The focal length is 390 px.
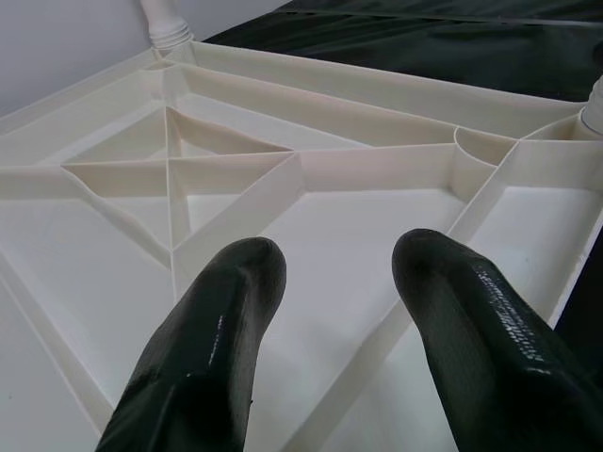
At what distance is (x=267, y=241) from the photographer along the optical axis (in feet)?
0.311

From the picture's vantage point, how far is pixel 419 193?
20.8 cm

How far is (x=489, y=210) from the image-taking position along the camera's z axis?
184mm

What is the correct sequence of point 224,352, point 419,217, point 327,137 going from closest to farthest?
1. point 224,352
2. point 419,217
3. point 327,137

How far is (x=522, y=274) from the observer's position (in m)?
0.154

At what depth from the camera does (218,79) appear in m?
0.374

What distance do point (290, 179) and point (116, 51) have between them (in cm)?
30.8

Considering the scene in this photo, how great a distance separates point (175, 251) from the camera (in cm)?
18.6

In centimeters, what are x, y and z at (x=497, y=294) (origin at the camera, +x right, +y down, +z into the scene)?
(3.3, 1.2, 6.6)

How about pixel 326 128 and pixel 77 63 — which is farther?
pixel 77 63

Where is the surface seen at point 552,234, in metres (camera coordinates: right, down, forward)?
(0.108, 0.004, 0.166)

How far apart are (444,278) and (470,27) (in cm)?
48.8

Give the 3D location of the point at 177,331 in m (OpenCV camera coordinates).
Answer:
(-0.021, 0.017, 0.062)

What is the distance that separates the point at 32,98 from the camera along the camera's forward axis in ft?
1.197

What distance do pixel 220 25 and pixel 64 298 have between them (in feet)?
1.376

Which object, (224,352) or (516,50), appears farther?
(516,50)

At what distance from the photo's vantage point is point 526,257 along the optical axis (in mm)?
161

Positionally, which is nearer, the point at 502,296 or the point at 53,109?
the point at 502,296

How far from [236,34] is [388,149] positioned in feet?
1.408

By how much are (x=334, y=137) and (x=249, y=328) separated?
0.754 ft

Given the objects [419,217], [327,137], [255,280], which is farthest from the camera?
[327,137]

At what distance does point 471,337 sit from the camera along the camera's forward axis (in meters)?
0.063

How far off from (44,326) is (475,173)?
22.7 cm
